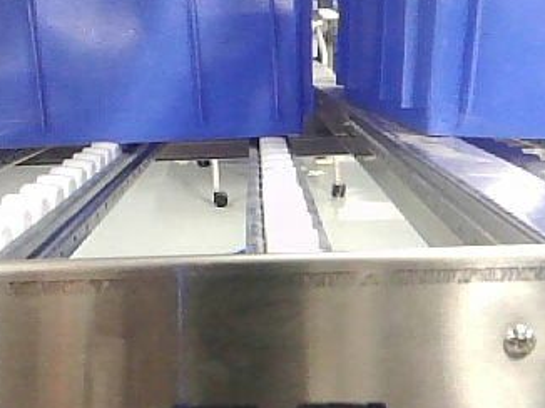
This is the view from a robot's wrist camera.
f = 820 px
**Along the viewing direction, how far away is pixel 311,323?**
0.231 m or so.

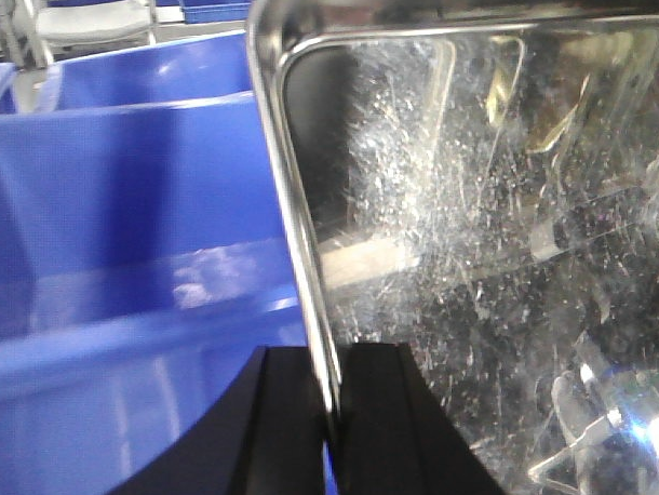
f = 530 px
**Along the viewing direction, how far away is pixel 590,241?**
0.211 m or so.

